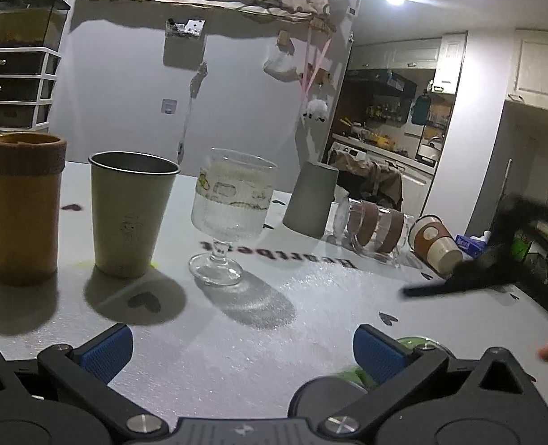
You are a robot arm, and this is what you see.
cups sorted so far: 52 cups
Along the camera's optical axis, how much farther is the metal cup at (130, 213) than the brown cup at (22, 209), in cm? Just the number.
5.3
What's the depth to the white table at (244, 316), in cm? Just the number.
28.0
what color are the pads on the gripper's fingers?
they're blue.
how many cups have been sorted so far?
52 cups
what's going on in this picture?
a gripper is reaching over a pale tabletop with several cups and a stemmed glass on it, and there's a kitchen in the background.
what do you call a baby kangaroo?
a joey
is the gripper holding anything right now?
it doesn't look like it's holding anything, its fingers are wide open.
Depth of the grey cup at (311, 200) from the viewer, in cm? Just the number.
53.4
